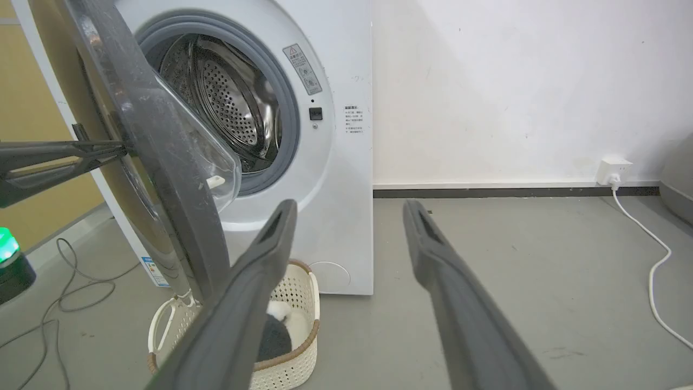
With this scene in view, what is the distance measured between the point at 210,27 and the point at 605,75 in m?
1.11

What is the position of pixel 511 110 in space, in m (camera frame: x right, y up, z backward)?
(0.563, 0.278, -0.882)

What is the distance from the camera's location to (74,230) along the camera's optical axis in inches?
38.93

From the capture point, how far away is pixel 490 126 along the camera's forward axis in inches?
35.99

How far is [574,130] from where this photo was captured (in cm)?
89.6

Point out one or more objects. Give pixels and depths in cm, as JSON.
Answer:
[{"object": "cream basket", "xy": [295, 359], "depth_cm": 44.1}]

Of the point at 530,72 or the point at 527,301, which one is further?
the point at 530,72

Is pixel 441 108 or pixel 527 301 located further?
pixel 441 108

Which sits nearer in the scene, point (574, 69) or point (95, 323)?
point (95, 323)

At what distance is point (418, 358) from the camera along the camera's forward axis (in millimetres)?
550

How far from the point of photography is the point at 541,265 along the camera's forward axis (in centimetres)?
73.5

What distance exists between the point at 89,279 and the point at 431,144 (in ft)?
4.02

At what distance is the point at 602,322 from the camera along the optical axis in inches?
22.56

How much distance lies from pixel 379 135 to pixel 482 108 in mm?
353

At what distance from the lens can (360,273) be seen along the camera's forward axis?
2.051 ft

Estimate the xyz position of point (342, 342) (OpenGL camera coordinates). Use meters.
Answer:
(-0.004, -0.334, -0.592)

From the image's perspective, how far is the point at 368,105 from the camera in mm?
424

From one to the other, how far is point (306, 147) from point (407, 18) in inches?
22.65
